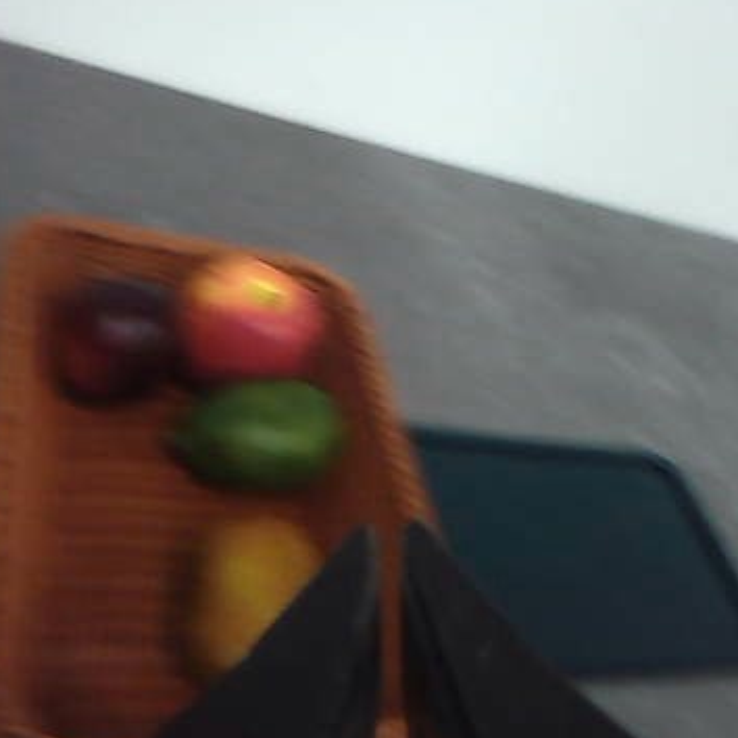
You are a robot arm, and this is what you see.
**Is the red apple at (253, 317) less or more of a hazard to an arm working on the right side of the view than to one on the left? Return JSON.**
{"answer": "less"}

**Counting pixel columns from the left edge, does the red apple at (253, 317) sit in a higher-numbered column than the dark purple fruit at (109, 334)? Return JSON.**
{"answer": "yes"}

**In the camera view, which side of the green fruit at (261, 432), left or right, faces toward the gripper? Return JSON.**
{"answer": "right"}

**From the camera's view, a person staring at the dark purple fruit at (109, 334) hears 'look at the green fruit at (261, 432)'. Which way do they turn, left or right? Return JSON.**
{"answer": "right"}

